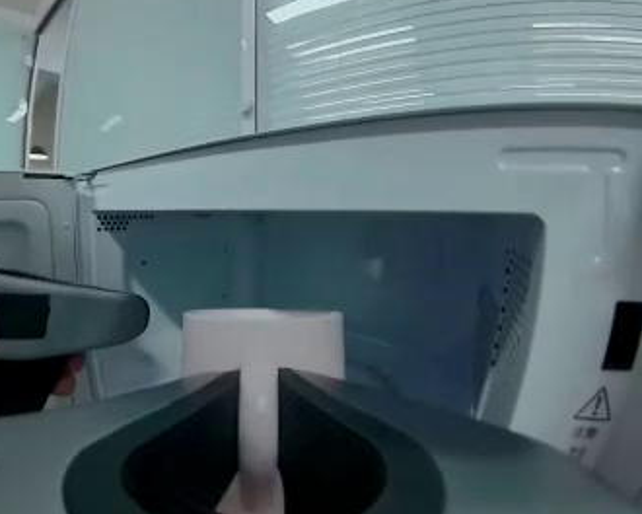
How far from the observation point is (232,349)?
4.44 inches

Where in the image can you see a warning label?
(592, 405)

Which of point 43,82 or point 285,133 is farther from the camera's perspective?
point 43,82

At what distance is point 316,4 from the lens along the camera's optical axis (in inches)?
16.37

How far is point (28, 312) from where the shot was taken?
0.08m

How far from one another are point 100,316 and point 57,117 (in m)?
1.44

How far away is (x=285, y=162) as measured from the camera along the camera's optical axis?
0.12m

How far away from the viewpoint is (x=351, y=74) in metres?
0.42

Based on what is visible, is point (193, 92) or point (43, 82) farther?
point (43, 82)

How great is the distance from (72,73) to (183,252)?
1221 millimetres

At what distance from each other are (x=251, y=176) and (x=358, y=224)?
0.857 ft

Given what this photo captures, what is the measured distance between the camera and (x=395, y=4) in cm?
36.7

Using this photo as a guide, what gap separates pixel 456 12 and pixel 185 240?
1.600 ft

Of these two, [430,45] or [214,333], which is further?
[430,45]

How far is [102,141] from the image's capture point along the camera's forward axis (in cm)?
72.2

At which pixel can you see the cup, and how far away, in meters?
(259, 337), 0.113 meters

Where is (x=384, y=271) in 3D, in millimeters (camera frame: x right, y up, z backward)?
(79, -18, -369)

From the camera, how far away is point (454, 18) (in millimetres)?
338

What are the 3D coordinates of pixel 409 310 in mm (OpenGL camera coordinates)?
(109, -66, -360)
